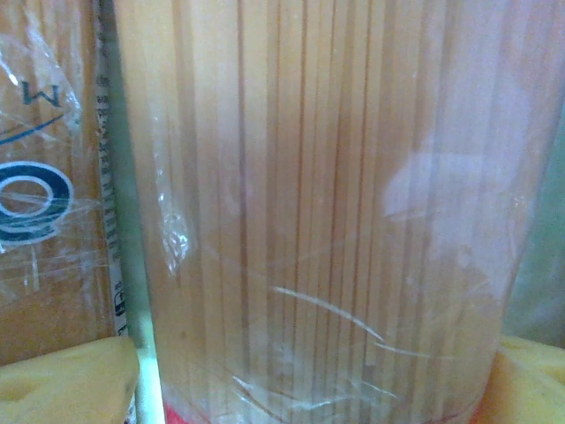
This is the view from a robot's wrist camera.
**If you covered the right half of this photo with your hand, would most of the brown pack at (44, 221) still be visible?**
yes

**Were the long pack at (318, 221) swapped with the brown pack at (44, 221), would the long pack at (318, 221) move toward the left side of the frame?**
yes

